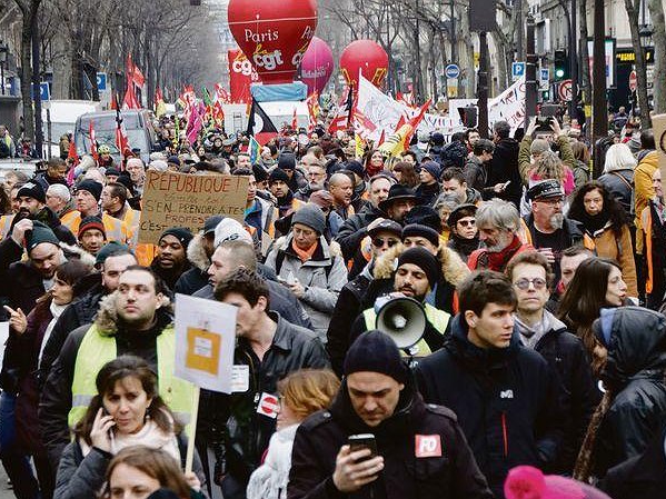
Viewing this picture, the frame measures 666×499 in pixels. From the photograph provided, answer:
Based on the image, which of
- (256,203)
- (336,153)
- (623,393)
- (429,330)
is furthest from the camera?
(336,153)

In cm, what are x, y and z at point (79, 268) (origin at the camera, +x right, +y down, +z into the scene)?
(-131, 10, 1275)

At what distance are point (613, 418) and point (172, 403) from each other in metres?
2.13

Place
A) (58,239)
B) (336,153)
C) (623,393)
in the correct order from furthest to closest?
1. (336,153)
2. (58,239)
3. (623,393)

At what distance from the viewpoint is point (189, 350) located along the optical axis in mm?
9517

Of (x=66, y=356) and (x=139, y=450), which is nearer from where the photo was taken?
(x=139, y=450)

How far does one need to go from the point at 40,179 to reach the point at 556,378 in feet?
49.4

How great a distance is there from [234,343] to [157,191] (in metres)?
8.65

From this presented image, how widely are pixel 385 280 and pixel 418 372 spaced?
3.20 meters

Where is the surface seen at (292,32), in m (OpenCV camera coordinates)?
(-1.12, -6.09, 69.36)

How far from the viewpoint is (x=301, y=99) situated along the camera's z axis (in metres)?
72.8

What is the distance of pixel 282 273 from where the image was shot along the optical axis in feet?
50.3

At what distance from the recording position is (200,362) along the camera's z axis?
31.0 feet

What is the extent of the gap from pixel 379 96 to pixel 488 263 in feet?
66.4

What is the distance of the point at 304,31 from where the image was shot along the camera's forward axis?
229 ft

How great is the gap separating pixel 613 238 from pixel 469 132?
2092 centimetres

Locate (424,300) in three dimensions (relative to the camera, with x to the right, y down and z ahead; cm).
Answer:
(45, 25, 1221)

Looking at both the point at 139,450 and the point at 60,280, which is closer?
the point at 139,450

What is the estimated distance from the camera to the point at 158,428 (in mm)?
9000

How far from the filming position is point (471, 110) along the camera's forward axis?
174 feet

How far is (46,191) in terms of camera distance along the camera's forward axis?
72.1ft

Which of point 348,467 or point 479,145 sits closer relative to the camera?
point 348,467

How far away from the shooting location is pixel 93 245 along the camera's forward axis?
16.1 metres
